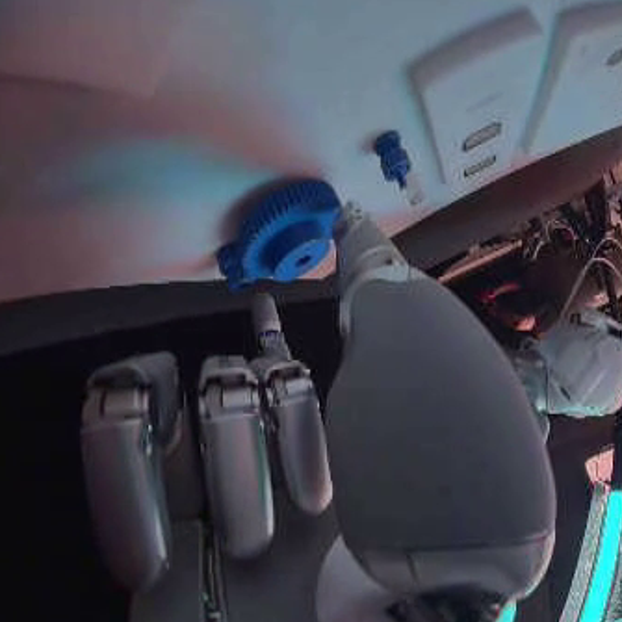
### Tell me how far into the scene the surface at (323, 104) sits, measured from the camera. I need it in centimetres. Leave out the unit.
7.8

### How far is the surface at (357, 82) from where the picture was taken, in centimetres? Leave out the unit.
7.2

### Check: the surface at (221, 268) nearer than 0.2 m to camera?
yes

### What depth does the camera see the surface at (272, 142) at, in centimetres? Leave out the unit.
8.8

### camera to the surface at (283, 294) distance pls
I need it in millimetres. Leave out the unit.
327

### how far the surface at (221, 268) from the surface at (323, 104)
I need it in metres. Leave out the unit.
0.096

